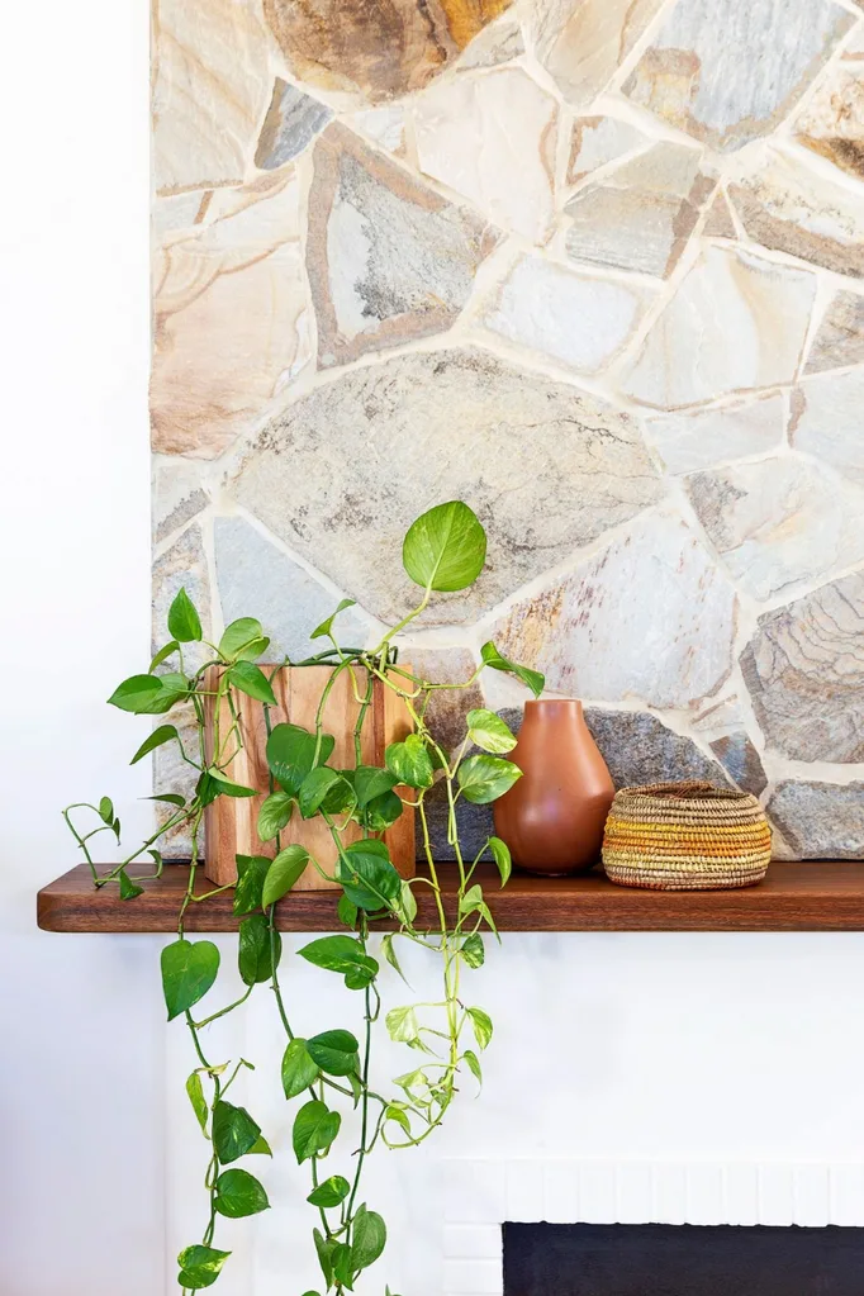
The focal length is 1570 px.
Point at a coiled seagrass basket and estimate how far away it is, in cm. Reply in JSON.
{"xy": [686, 838], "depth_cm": 153.3}
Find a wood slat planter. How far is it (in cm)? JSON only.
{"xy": [254, 768], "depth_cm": 151.6}
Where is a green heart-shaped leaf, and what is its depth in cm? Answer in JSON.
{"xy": [445, 547], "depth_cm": 151.1}
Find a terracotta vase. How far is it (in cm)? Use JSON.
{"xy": [556, 792], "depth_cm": 159.5}
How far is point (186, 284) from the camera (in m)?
1.76
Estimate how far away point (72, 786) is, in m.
1.75
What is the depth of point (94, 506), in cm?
176.2
